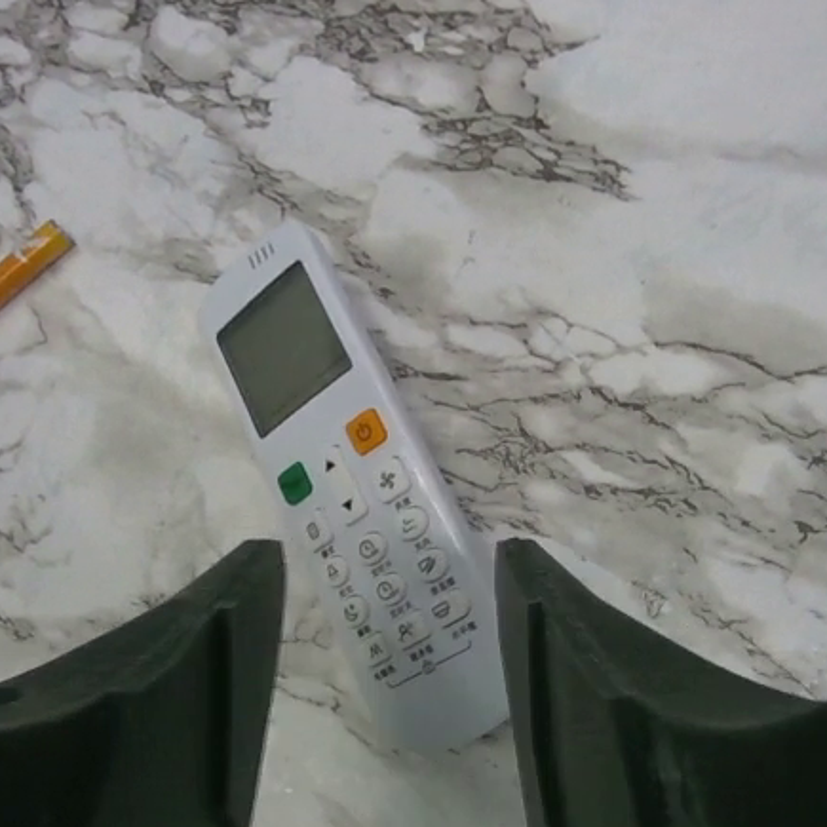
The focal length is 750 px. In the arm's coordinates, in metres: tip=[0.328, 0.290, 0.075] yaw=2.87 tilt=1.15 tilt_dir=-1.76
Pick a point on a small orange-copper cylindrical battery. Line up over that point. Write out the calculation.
Small orange-copper cylindrical battery: at (48, 242)
Where the gripper would land: (423, 579)
Gap right in the image ≈ -0.127 m
Gap up in the image ≈ 0.115 m
Image right, in the arm's axes = (cos(yaw), sin(yaw)) = (cos(2.87), sin(2.87)) = (-0.963, 0.268)
Image up, in the arm's axes = (-sin(yaw), cos(yaw)) = (-0.268, -0.963)
Move = gap right * image right + gap up * image up = -0.127 * (-0.963, 0.268) + 0.115 * (-0.268, -0.963) = (0.091, -0.145) m
Target = tip + move = (0.328, 0.290) + (0.091, -0.145) = (0.419, 0.145) m
Length of the move = sqrt(0.091^2 + (-0.145)^2) = 0.171 m
Lined up to begin with (within 0.02 m)? 0.171 >= 0.02, so no
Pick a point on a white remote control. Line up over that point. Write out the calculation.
White remote control: at (369, 508)
Where the gripper would land: (423, 579)
Gap right in the image ≈ -0.015 m
Gap up in the image ≈ 0.019 m
Image right, in the arm's axes = (cos(yaw), sin(yaw)) = (cos(2.87), sin(2.87)) = (-0.963, 0.268)
Image up, in the arm's axes = (-sin(yaw), cos(yaw)) = (-0.268, -0.963)
Move = gap right * image right + gap up * image up = -0.015 * (-0.963, 0.268) + 0.019 * (-0.268, -0.963) = (0.009, -0.022) m
Target = tip + move = (0.328, 0.290) + (0.009, -0.022) = (0.337, 0.268) m
Length of the move = sqrt(0.009^2 + (-0.022)^2) = 0.024 m
Lined up to begin with (within 0.02 m)? 0.024 >= 0.02, so no
